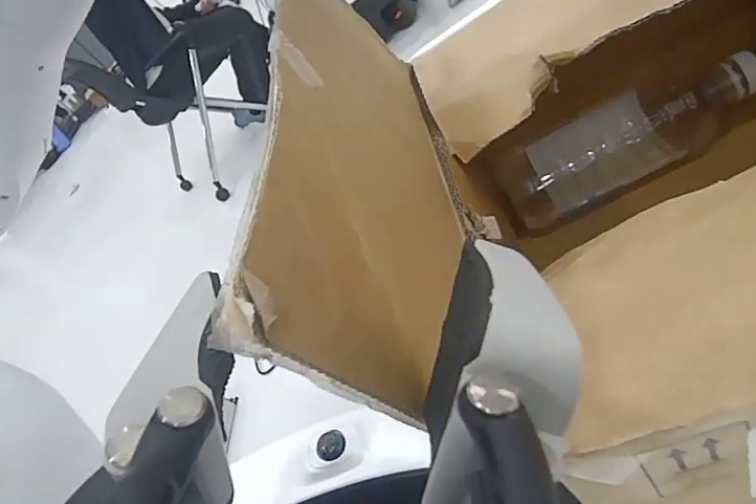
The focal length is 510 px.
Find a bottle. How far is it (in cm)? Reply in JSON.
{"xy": [630, 136], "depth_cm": 35.7}
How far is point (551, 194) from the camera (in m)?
0.386
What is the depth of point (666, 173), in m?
0.363
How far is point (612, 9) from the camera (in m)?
0.258
